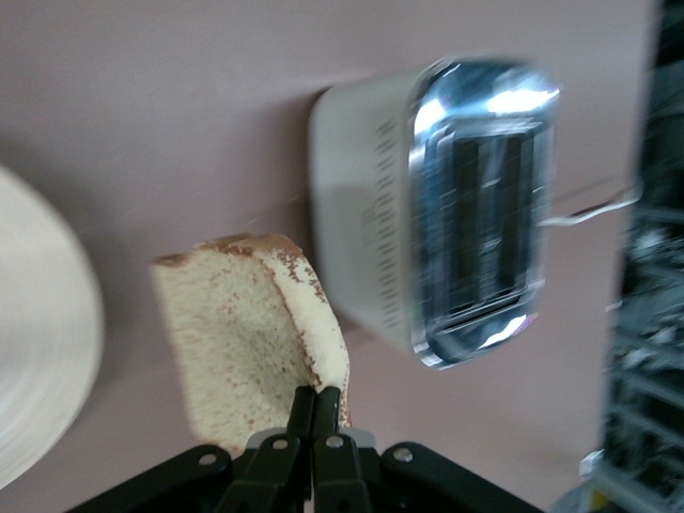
**Question:** Who's farther from the camera here, the bread or the point at (x=407, y=382)?
**Answer:** the point at (x=407, y=382)

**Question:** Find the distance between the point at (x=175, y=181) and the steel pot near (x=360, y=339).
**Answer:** no steel pot visible

